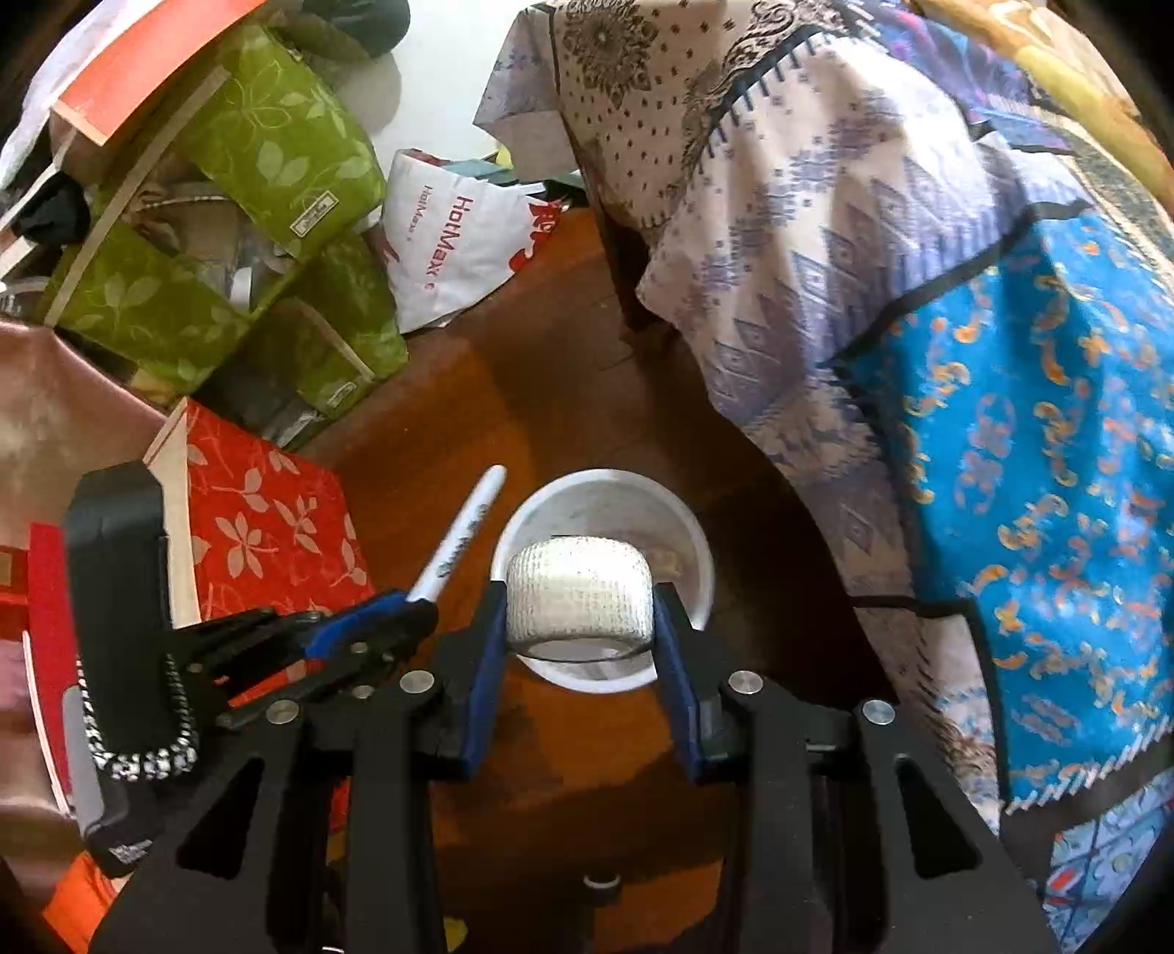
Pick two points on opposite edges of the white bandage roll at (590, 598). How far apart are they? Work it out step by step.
Actual size ≈ 3.5 cm
Edges: (507, 600), (652, 598)
Size in the image = √((652 − 507)² + (600 − 598)²) = 145 px
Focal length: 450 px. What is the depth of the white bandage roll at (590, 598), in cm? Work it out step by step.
Depth = focal length × actual size ÷ size in the image = 450 × 3.5 ÷ 145 = 10.9 cm
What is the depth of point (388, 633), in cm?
16.2
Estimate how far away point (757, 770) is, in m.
0.053
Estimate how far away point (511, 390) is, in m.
0.670
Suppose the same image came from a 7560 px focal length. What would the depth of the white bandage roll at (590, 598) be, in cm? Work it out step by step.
Depth = focal length × actual size ÷ size in the image = 7560 × 3.5 ÷ 145 = 182.5 cm
